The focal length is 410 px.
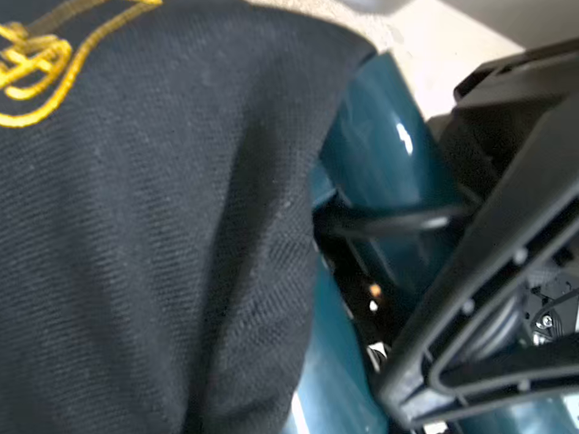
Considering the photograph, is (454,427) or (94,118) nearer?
(94,118)

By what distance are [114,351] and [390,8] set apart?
0.095 m

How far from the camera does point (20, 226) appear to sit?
0.243 feet

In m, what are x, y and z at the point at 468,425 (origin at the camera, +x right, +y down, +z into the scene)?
(0.050, 0.056, 0.123)

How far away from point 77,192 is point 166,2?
0.046m

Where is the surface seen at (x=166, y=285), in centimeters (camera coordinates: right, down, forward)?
(-2.4, 1.3, 7.7)

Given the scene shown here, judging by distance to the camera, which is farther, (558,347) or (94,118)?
(558,347)

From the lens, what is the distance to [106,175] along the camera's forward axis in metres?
0.074

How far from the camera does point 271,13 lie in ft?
0.306

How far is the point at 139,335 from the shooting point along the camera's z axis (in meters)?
0.074

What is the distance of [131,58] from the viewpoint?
81 mm

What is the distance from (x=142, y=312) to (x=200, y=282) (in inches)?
0.49

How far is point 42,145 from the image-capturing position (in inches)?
2.95

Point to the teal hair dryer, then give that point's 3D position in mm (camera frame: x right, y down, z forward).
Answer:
(372,161), at (19, -12, 107)

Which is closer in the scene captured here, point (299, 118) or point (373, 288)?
point (299, 118)

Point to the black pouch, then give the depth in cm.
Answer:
(41, 213), 7.4 cm

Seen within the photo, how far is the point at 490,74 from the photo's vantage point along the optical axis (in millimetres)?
145

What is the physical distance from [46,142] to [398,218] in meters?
0.081

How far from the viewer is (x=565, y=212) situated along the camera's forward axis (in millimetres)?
98
